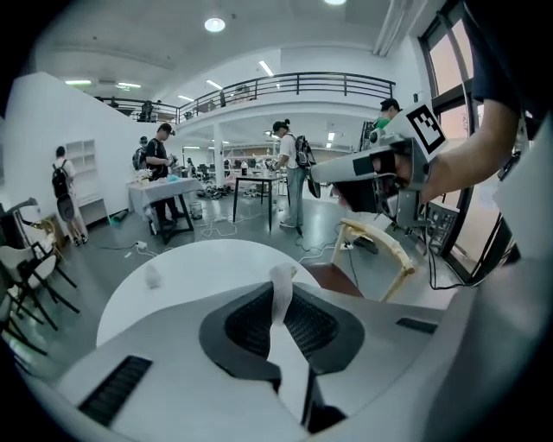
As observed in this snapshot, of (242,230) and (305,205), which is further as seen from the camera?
(305,205)

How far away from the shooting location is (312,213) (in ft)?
9.386

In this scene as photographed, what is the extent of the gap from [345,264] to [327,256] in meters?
0.235

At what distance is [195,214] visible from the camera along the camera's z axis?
2.283 meters

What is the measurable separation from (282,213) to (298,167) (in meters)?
1.173

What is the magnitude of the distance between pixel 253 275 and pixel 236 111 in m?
5.086

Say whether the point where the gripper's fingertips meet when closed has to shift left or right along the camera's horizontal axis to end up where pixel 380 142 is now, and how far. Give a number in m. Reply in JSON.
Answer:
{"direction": "right", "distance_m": 0.144}

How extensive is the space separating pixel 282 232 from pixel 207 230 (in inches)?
46.99

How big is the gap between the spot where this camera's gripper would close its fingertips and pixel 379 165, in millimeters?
170

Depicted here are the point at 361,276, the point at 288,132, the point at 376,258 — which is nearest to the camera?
the point at 361,276

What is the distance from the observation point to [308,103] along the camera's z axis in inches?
116.34

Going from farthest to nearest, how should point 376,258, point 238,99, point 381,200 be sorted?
point 238,99 > point 376,258 > point 381,200

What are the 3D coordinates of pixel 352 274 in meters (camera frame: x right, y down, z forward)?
(0.814, 0.622, 1.206)

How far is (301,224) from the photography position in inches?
89.57

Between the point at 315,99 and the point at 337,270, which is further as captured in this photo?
the point at 315,99

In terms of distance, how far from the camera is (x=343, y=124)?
11.901ft

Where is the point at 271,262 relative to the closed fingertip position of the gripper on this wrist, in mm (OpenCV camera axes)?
(-20, 89, 287)

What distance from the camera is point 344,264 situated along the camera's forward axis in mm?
1353

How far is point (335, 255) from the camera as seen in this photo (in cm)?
74.0

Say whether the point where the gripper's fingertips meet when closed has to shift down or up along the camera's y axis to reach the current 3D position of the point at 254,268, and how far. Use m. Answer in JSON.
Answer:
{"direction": "down", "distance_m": 0.103}

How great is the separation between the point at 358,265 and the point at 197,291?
63.87 inches

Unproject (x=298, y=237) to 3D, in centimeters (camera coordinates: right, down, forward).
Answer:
(33.7, 31.1, 189.1)

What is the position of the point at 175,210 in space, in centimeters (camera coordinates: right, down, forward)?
(-181.3, -12.0, 203.2)

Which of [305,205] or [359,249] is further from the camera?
[305,205]

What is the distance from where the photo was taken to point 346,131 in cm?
432.3

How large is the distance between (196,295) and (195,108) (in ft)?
23.375

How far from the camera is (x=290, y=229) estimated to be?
213.3 centimetres
